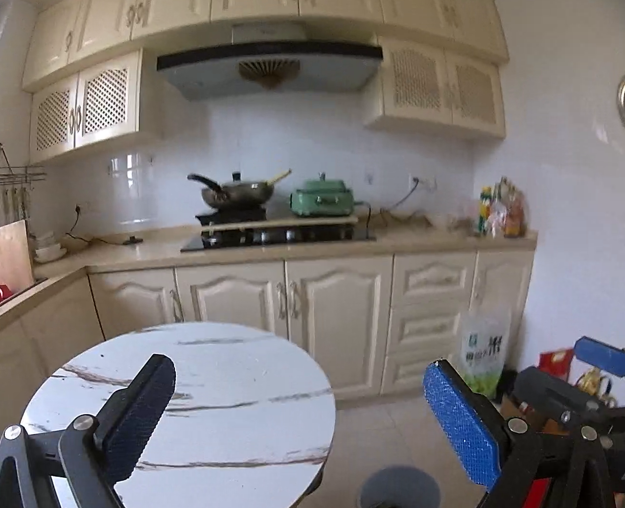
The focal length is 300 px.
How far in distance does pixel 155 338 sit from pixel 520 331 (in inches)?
66.43

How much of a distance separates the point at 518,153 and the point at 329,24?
1.198m

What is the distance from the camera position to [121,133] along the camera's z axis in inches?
46.65

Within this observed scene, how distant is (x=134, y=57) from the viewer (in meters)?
1.085

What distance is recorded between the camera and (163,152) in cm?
152.4

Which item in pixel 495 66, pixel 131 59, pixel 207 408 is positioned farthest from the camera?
pixel 495 66

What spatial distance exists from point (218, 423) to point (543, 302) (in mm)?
1539

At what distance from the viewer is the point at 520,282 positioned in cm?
133.0

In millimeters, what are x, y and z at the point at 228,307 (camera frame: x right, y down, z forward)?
(-366, 230, 1249)

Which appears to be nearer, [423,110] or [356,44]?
[356,44]

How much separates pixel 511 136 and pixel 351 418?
1.707 meters

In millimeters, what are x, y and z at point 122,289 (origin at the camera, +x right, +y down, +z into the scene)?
(-844, 148, 1133)

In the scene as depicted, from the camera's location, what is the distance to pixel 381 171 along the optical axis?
1.778 metres

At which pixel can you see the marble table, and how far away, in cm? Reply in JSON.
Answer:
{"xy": [221, 401], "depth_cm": 35.8}

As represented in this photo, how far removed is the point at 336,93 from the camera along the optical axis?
161.8cm

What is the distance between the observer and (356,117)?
1676 millimetres

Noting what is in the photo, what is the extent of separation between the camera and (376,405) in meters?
1.211

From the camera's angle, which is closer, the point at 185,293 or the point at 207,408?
the point at 207,408
